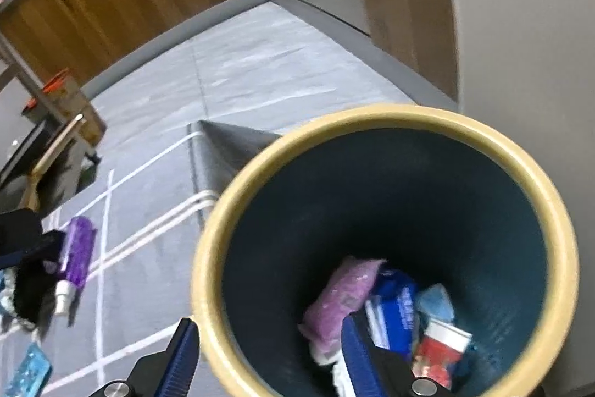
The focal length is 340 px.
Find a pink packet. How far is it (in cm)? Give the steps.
Location: (346, 292)
Edges: (314, 342), (363, 260)
Size in pixels = √((363 - 314)² + (342 - 260)²) = 96 px
Physical size ≈ 10.3 cm
Depth = focal length · physical size / size in pixels = 340 · 10.3 / 96 = 36.5 cm
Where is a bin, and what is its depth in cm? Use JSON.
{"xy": [428, 191], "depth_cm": 29.1}
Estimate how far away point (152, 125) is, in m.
1.008
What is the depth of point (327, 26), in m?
0.879
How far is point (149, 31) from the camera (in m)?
1.365
